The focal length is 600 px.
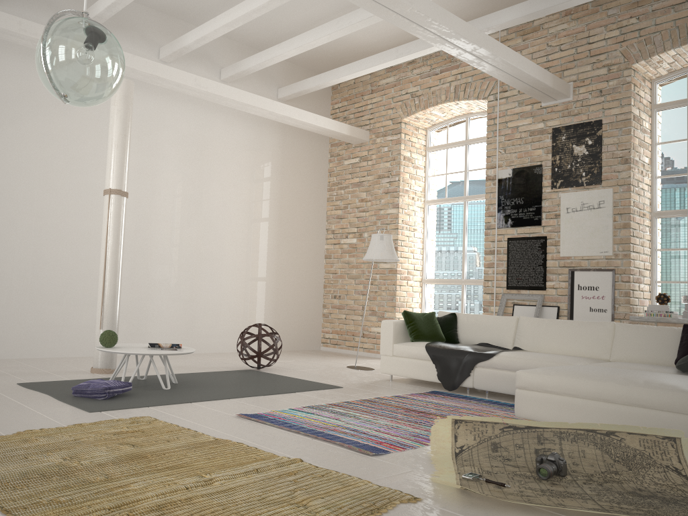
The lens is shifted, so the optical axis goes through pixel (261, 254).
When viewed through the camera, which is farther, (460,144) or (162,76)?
(460,144)

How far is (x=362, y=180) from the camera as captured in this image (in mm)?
9887

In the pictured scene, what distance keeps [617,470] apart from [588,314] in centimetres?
430

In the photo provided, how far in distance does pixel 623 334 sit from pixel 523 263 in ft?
7.26

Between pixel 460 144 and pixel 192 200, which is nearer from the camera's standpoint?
pixel 192 200

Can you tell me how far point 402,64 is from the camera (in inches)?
373

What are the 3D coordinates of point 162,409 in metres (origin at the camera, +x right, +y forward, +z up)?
(-0.73, 4.43, -1.14)

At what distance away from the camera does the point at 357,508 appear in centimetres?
250

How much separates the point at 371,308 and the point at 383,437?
18.9ft

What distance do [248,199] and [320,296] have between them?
2.22 metres

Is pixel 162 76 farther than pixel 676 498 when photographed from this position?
Yes

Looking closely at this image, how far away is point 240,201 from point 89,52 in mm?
6023

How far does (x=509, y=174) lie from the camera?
25.9 ft

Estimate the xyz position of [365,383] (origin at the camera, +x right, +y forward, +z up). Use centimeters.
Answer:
(111, 637, -137)

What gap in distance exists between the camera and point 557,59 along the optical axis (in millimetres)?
7577

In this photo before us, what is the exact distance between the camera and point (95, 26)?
10.9 feet

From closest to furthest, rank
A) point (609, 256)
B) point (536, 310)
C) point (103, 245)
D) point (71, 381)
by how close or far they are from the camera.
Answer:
point (71, 381)
point (103, 245)
point (609, 256)
point (536, 310)

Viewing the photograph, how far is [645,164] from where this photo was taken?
7107 millimetres

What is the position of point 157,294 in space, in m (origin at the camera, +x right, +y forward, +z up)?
(-1.44, 8.28, -0.55)

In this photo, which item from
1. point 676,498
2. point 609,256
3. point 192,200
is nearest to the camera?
point 676,498

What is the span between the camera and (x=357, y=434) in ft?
12.8

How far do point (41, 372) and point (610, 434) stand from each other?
4948 mm

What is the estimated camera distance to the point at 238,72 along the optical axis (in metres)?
8.73
